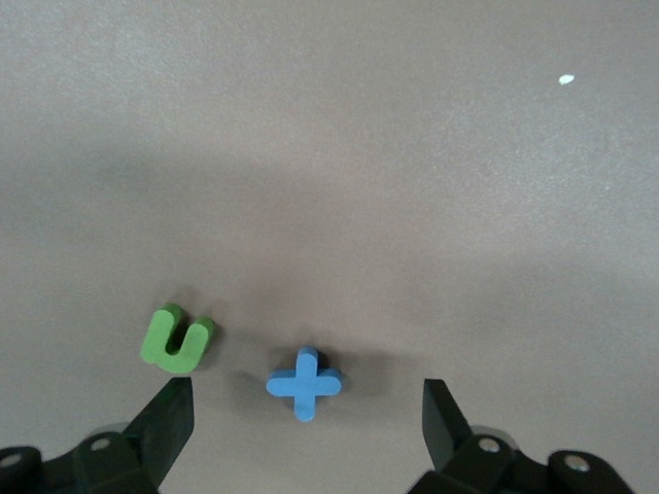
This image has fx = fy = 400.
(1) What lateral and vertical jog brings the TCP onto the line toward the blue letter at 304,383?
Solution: Left 0.0 inches / up 0.4 inches
